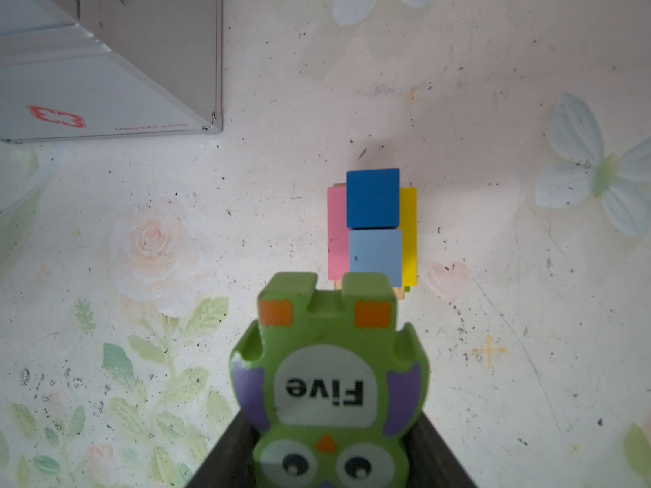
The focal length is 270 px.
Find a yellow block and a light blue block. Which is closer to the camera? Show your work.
Yellow block: pixel (410, 270), depth ≈ 17.9 cm
Light blue block: pixel (375, 245), depth ≈ 15.0 cm
Depths: 15.0 < 17.9
Closer to the camera: light blue block
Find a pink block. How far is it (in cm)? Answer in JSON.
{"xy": [336, 192], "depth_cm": 18.5}
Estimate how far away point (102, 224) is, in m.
0.284
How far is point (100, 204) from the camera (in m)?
0.283
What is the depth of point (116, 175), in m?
0.279
